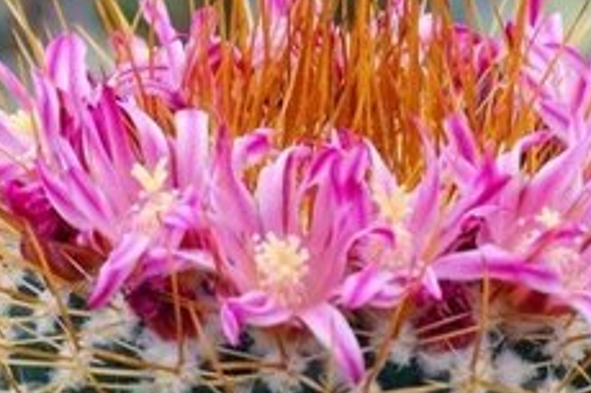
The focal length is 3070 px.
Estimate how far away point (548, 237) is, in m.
0.249
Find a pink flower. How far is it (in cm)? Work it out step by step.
Pixel: (294, 247)
Edge pixels: (281, 152), (353, 381)
Size in the image = √((353 − 281)² + (381 − 152)²) = 240 px
Physical size ≈ 1.9 cm
Depth = focal length × physical size / size in the image = 3070 × 1.9 / 240 = 24.3 cm
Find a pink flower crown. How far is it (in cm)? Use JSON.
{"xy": [337, 186], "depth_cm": 24.4}
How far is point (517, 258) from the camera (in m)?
0.248
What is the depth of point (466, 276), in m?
0.247
